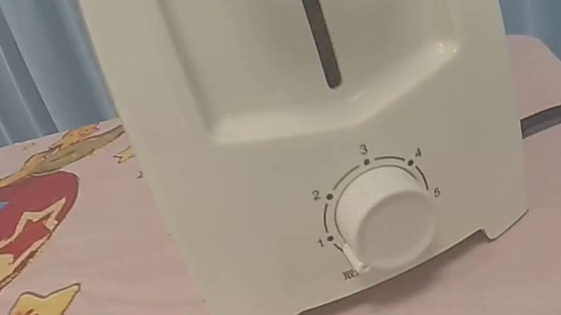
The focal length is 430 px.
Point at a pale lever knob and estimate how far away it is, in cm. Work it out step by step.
Position in the image: (384, 219)
Edge pixels: (347, 246), (425, 188)
Apparent span = √((425 - 347)² + (246 - 188)²) = 97 px
Physical span ≈ 2.8 cm
Depth = focal length · physical span / apparent span = 430 · 2.8 / 97 = 12.4 cm
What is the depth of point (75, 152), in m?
0.429
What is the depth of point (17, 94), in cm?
114.4
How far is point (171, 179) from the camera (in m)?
0.121
